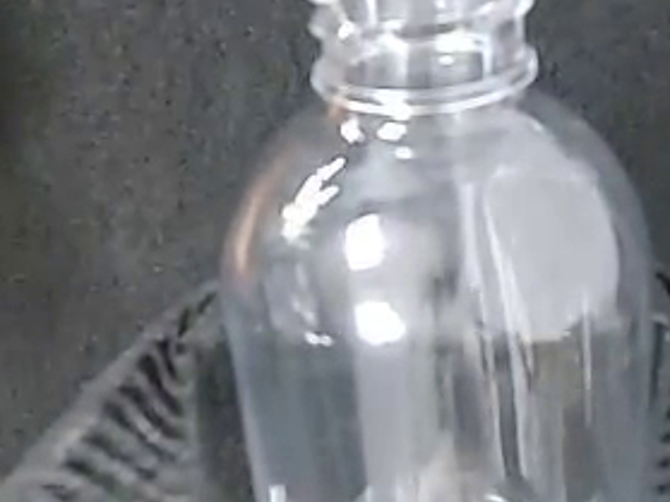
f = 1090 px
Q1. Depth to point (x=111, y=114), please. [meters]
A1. 0.222 meters

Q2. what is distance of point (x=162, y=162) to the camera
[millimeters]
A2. 220 millimeters

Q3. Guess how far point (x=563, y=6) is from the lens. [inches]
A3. 8.2 inches

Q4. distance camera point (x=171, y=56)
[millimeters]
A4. 221 millimeters

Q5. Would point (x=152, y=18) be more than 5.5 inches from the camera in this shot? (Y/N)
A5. Y

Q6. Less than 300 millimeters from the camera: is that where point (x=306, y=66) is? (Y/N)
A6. Y

